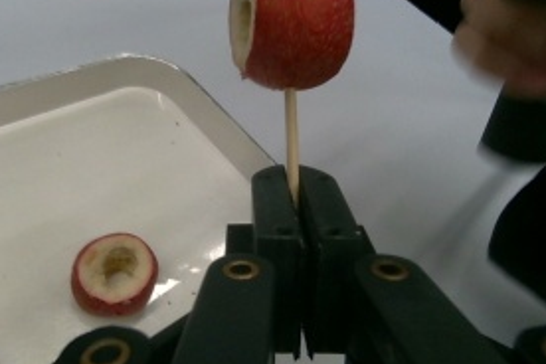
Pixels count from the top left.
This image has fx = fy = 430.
> In this photo, which way must the white tray near (95, 151) travel vertically to reach the red-skinned fruit slice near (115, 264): up or down?
Options: down | up
down
> Does the red-skinned fruit slice need moving right or left to be centred horizontally in the frame?
Options: left | right
right
> Is it left or right that the white tray near (95, 151) needs to move in order to be horizontally centred in the image?
Options: left | right
right
> Looking at the gripper camera image, is the red-skinned fruit slice wider than 1.6 cm?
Options: Yes | No
Yes
